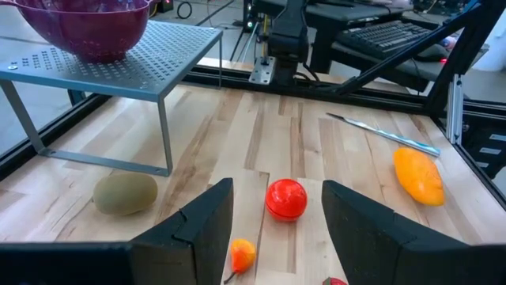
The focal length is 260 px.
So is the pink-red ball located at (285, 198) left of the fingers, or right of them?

right

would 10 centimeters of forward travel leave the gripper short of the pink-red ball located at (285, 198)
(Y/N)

Y

